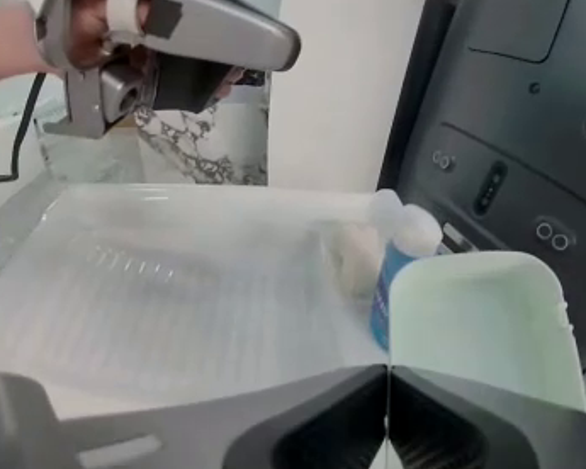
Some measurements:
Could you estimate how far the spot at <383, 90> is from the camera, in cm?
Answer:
Close to 42.7 centimetres.
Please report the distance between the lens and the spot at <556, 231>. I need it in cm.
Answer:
Looks like 20.3 centimetres.
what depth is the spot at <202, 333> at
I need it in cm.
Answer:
Approximately 21.9 centimetres.
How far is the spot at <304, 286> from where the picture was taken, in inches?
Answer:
About 9.7 inches from the camera.
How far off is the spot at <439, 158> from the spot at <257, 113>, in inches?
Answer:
Somewhere around 19.2 inches.
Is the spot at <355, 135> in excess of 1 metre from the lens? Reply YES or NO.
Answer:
NO
